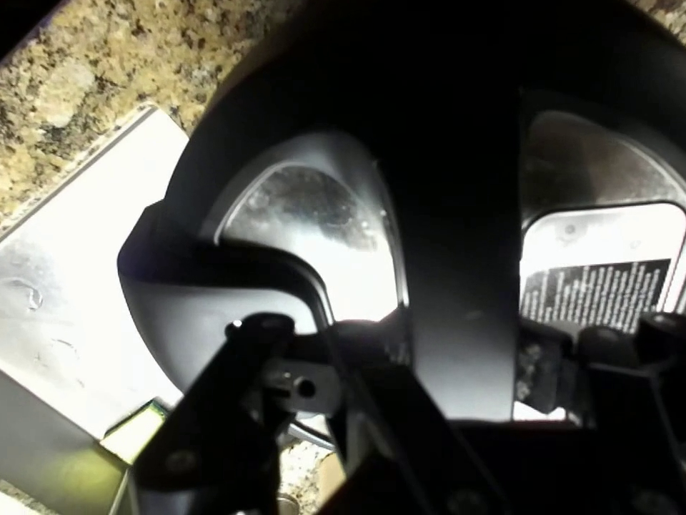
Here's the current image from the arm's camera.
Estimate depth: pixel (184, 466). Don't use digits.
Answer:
nine centimetres
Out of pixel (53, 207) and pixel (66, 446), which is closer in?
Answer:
pixel (53, 207)
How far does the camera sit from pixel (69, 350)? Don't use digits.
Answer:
seventy-six centimetres
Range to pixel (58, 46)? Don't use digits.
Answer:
forty-one centimetres
